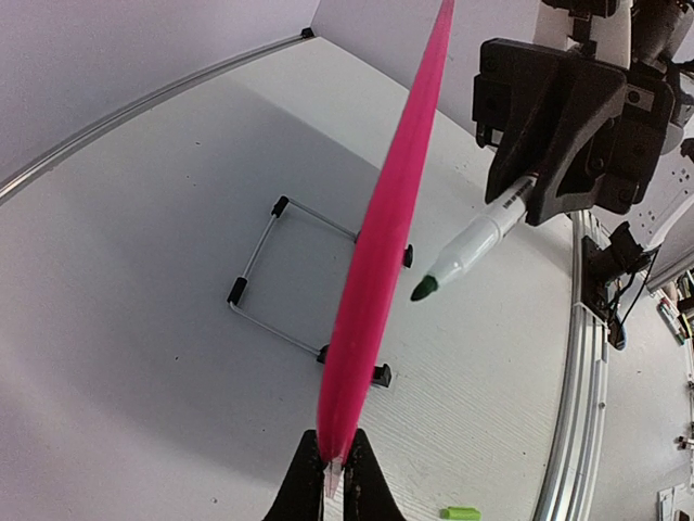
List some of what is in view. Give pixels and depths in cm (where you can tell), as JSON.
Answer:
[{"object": "white marker", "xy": [477, 239], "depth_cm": 8.6}, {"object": "wire stand", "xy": [287, 271]}]

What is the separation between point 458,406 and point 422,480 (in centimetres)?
9.4

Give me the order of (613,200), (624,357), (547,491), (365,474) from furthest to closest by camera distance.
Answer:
(624,357)
(547,491)
(613,200)
(365,474)

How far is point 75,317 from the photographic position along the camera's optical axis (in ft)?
0.91

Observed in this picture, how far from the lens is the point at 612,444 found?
0.41 meters

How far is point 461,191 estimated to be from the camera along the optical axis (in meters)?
0.59

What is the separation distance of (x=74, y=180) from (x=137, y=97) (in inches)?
7.04

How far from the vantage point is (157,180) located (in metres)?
0.39

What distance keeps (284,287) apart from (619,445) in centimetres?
57.3

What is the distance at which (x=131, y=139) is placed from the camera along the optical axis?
0.41 meters

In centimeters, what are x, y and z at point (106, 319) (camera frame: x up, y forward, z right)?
(-6.0, 28.9, -21.2)

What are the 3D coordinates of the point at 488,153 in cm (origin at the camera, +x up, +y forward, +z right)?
(20.8, 70.7, 31.4)

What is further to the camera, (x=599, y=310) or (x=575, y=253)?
(x=575, y=253)

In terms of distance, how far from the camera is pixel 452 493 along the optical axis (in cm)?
31.1

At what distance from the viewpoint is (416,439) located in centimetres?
33.4

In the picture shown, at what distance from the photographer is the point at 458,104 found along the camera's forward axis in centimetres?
71.1

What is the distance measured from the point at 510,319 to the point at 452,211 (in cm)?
18.6

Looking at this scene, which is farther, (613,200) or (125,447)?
(125,447)
